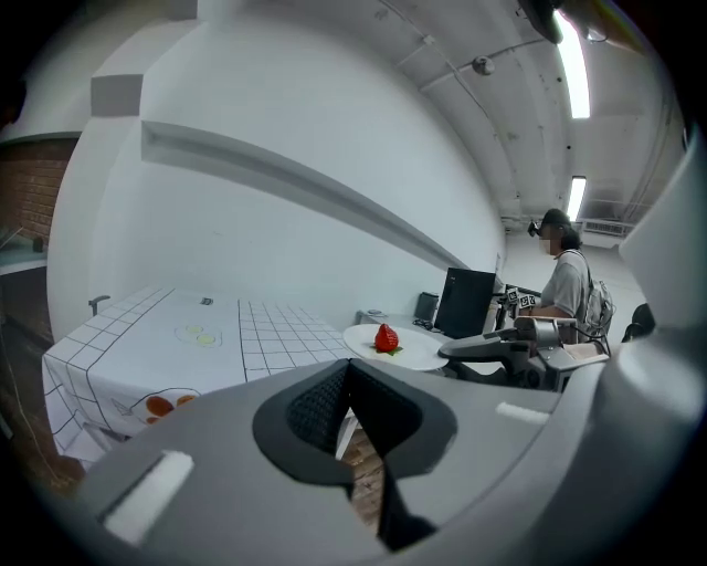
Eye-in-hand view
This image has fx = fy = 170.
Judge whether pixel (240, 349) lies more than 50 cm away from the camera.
no
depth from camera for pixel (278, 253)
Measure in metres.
roughly 0.819 m
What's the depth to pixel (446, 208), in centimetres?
roughly 143.4 cm
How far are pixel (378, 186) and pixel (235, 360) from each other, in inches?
roughly 42.5 in
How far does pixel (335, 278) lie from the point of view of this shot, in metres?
roughly 1.031 m
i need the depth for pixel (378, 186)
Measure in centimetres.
roughly 94.4 cm
